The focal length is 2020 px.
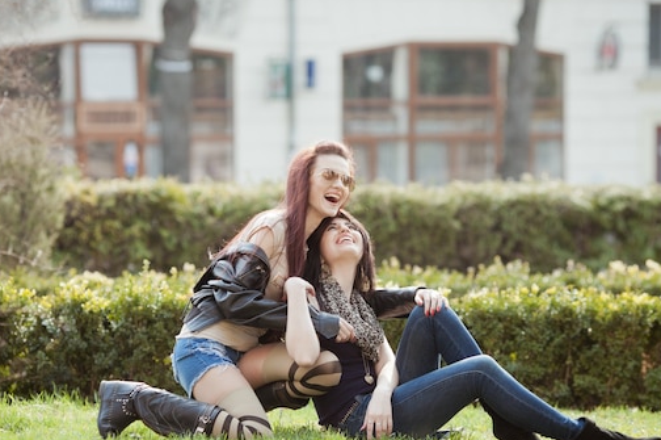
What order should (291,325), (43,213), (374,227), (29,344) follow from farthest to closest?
(374,227) → (43,213) → (29,344) → (291,325)

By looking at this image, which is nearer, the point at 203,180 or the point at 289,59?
the point at 203,180

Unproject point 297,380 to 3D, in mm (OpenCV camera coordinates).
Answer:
(-157, 752, 9490)

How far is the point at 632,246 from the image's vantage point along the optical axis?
23047mm

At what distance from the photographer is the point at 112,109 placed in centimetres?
3848

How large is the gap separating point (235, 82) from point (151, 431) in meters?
29.8

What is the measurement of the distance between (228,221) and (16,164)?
393cm

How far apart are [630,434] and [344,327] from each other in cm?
223

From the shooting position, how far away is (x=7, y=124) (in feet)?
55.7

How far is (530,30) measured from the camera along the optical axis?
110 feet

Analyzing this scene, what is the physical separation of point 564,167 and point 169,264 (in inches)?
901

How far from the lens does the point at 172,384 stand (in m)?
12.5

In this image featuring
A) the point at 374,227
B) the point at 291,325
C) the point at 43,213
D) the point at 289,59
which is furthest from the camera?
the point at 289,59

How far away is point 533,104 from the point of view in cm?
4236

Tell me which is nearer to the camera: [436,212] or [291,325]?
[291,325]

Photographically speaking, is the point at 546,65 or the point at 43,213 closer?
the point at 43,213

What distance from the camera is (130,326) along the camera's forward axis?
1246 cm

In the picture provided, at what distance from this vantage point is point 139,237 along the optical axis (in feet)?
67.2

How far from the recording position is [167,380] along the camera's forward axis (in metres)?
12.5

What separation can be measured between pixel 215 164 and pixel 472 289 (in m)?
25.4

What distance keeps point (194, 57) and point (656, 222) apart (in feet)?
59.6

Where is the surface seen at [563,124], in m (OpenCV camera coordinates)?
(4.91, -2.02, 42.57)

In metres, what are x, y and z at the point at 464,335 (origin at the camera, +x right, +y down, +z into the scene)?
(0.66, 0.57, 9.96)
